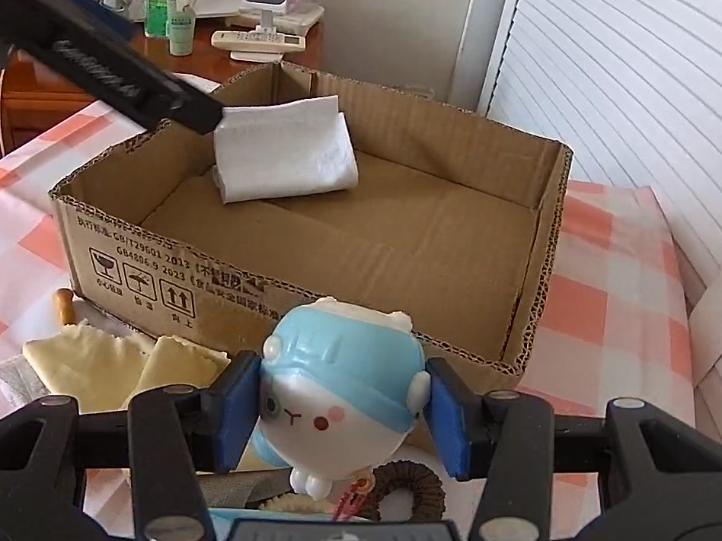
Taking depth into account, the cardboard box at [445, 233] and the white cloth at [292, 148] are 0.13 meters apart.
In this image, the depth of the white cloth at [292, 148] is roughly 0.40 meters.
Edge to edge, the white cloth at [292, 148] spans 0.07 meters.
